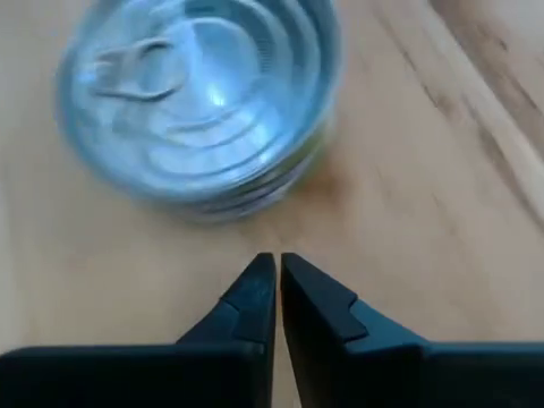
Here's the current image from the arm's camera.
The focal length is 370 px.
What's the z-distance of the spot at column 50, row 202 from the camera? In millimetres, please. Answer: 135 mm
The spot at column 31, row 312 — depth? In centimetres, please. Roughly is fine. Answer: 13 cm
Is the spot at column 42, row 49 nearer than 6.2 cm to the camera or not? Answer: Nope
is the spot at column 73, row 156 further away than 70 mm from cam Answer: Yep
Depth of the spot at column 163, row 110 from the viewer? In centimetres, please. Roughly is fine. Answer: 10 cm
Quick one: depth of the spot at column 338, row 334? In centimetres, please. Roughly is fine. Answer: 6 cm
